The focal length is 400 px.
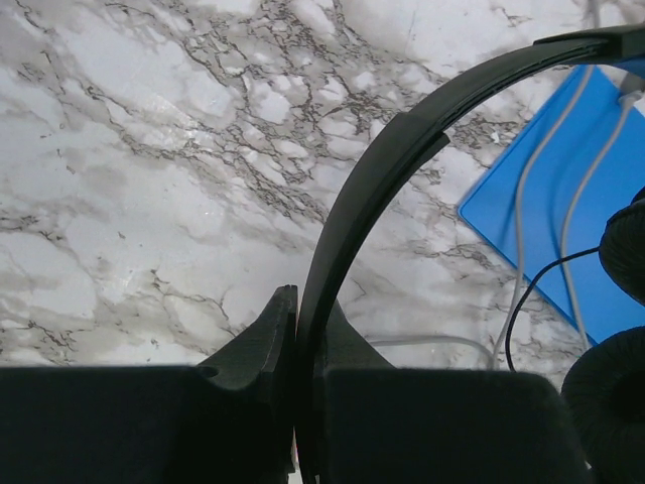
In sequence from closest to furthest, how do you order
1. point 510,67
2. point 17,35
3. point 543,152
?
1. point 510,67
2. point 17,35
3. point 543,152

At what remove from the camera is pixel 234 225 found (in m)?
0.289

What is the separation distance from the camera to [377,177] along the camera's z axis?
8.0 cm

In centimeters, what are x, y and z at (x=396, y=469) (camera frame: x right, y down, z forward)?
(0.5, 1.6, 2.9)

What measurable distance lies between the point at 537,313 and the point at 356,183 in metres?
0.315

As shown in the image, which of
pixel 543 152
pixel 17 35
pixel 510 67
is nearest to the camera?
pixel 510 67

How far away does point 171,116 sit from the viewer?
0.886 feet

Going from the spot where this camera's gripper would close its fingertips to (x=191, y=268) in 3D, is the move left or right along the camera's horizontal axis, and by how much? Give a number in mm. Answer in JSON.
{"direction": "left", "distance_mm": 91}

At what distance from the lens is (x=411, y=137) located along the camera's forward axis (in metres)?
0.078

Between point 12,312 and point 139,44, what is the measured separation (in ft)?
0.674

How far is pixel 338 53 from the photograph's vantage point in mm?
280

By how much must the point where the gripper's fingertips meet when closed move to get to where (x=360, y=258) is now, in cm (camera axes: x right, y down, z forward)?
(3.3, -1.0, 15.8)

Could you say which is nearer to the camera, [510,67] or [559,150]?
[510,67]

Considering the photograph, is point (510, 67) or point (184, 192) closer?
point (510, 67)

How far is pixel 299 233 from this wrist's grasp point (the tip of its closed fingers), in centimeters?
15.1

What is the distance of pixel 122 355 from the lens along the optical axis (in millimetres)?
292

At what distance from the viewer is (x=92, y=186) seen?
270mm

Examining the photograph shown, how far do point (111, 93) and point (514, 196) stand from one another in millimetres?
303

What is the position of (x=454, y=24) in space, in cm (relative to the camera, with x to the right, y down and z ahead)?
(9.4, -16.4, 28.8)

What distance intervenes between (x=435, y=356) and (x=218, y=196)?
0.218m

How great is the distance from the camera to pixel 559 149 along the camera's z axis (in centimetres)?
30.9

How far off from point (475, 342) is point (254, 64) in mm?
279

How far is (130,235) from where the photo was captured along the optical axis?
0.279m

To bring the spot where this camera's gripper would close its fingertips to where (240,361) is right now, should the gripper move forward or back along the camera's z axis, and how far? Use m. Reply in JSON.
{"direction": "back", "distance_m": 0.071}

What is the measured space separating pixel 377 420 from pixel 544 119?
1.124 ft

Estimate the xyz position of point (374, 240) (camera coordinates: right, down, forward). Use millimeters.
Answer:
(37, -5, 306)

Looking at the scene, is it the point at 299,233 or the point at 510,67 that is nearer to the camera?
the point at 510,67
